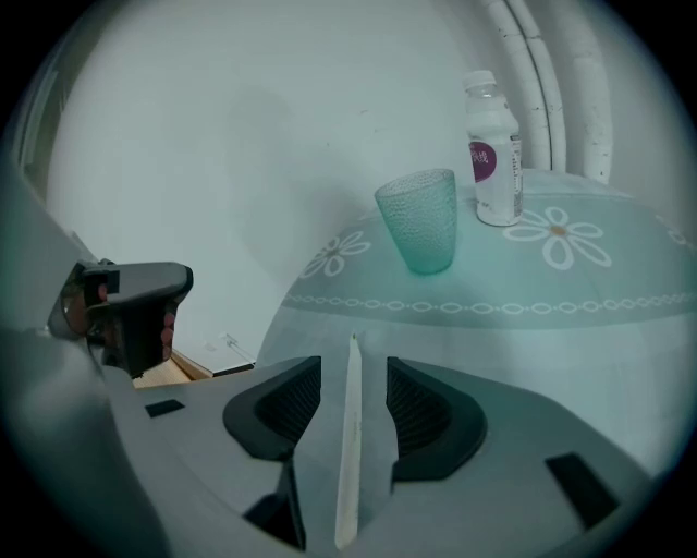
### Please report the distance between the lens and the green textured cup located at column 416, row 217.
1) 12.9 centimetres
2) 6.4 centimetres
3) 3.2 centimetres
1

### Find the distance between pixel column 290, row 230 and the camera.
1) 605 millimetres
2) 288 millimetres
1

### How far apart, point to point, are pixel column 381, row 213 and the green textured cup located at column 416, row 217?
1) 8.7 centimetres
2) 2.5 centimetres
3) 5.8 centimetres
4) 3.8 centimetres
4

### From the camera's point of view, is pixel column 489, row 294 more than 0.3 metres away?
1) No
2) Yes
1

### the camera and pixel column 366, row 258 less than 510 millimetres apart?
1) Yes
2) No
1

